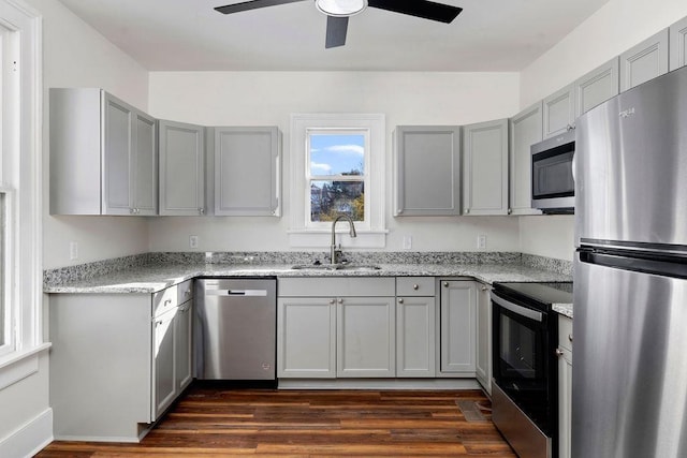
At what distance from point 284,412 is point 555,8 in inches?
123

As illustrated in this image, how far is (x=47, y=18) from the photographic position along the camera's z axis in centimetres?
242

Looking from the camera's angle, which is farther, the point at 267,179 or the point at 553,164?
the point at 267,179

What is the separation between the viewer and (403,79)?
146 inches

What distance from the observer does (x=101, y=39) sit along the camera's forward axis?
2975 millimetres

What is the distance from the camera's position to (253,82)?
12.2ft

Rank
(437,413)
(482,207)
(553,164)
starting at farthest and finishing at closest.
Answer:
(482,207) > (437,413) > (553,164)

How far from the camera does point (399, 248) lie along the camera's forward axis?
12.2ft

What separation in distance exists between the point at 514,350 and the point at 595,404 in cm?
89

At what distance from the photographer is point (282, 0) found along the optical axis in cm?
194

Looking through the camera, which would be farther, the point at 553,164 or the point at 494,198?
the point at 494,198

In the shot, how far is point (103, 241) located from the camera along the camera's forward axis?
2.97m

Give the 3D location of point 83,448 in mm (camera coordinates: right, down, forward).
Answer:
(-1465, 1239, 2346)

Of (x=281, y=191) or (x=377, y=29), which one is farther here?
(x=281, y=191)

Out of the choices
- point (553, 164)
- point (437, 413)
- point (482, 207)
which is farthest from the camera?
point (482, 207)

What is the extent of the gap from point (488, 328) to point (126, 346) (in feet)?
7.56

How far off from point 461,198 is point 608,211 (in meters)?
2.08

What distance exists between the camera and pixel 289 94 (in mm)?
3711

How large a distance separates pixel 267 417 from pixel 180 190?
1.81 meters

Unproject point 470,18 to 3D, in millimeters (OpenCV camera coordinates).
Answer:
(833, -1378, 2729)

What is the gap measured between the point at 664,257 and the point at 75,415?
9.58 feet

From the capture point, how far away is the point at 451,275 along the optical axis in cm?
310

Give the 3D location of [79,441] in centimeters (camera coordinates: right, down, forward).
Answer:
(-153, 123, 241)
